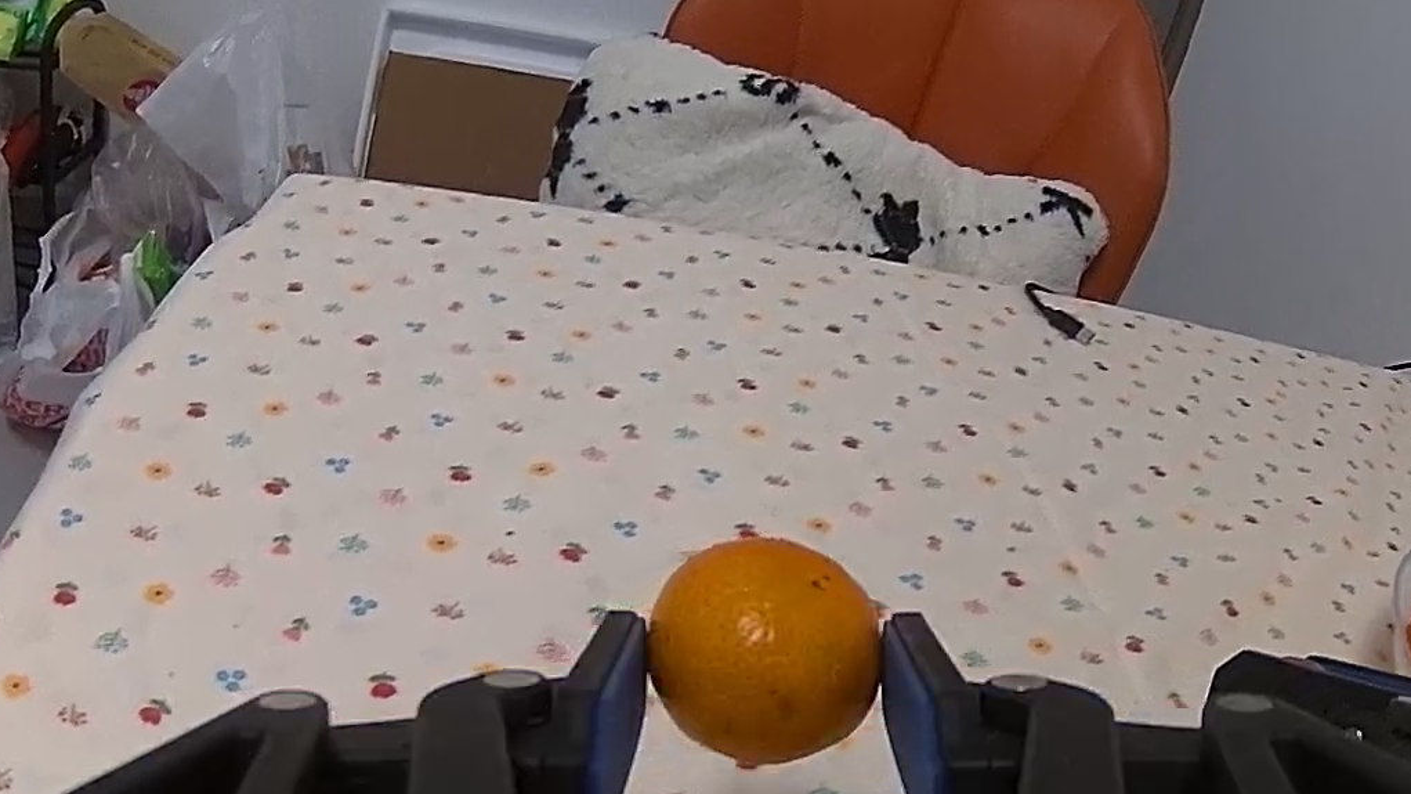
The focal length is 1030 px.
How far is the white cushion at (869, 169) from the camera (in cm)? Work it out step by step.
True size ≈ 47.5 cm
Opposite edges: (564, 111), (1105, 215)
Apparent size = √((1105 − 564)² + (215 − 111)²) = 551 px
Distance from the camera = focal length × true size ÷ apparent size = 1030 × 47.5 ÷ 551 = 88.8 cm
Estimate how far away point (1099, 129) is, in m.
0.88
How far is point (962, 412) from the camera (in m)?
0.41
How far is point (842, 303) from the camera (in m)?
0.47
